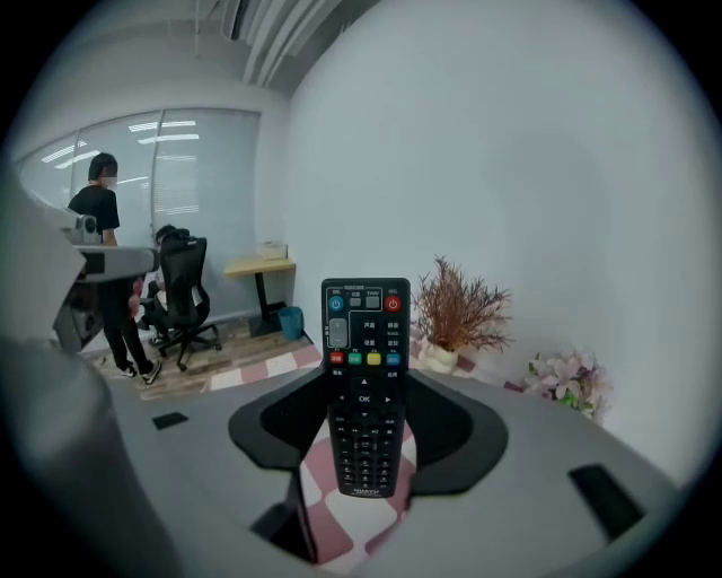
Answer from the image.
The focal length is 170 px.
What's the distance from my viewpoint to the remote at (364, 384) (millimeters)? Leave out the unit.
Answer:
89
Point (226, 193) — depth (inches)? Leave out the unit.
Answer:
51.5
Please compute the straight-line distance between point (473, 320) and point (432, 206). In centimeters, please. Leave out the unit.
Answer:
31.6
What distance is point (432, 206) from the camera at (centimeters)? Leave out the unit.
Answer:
42.9
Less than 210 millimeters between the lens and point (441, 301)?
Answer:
nope
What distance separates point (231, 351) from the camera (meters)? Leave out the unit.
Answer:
1.360
